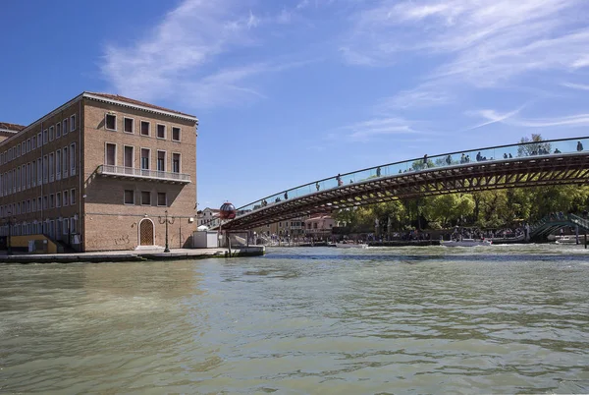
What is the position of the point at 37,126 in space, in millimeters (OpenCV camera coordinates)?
(-21121, -5856, 42125)

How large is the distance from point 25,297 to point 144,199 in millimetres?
25340

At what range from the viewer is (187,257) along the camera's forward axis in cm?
3250

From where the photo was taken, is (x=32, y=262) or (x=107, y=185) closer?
(x=32, y=262)

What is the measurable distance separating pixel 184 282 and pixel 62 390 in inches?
483

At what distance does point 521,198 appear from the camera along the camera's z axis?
2653 inches

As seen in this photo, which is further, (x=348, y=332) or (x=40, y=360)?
(x=348, y=332)

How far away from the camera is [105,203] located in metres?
36.2

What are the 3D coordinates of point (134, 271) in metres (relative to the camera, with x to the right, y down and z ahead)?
(-7.10, 3.30, 22.78)

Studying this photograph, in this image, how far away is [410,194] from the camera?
39.4 meters

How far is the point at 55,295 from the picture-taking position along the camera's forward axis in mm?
14250

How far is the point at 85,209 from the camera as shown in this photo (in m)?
34.9

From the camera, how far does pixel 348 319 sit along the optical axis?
32.2ft

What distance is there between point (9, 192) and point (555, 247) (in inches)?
1955

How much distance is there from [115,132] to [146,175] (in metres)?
3.86

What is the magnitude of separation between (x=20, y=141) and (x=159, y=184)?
51.7ft

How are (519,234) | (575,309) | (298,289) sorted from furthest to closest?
(519,234) > (298,289) > (575,309)

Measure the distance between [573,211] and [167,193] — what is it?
53640 millimetres

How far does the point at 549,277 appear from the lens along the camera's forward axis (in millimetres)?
17891

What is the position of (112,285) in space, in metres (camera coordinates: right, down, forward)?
(-5.98, 2.89, 16.81)

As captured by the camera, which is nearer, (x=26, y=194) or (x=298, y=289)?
(x=298, y=289)

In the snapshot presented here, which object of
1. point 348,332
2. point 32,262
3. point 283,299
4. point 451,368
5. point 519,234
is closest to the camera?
point 451,368

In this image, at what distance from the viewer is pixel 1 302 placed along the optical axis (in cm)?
1299
